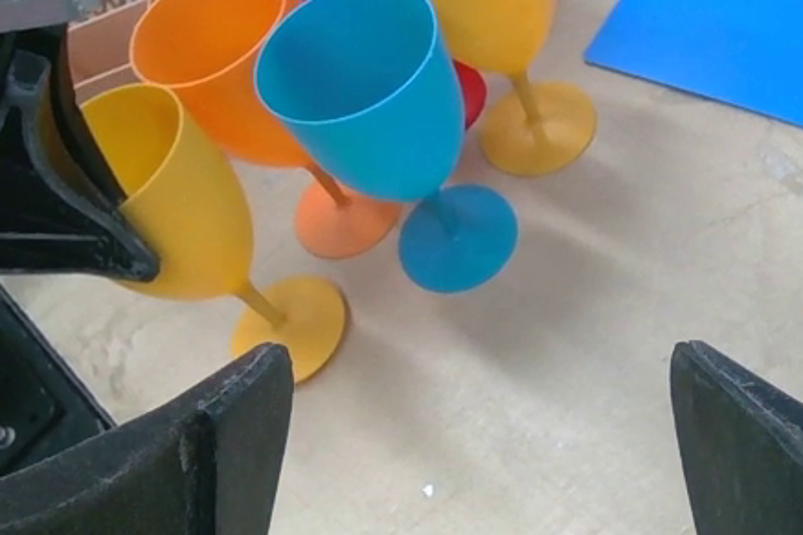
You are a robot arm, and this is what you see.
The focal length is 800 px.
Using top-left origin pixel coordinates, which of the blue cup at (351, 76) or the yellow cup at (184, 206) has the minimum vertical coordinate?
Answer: The blue cup
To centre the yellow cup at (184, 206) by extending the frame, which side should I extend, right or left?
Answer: Left
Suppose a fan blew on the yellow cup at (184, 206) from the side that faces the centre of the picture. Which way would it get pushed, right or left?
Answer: Left
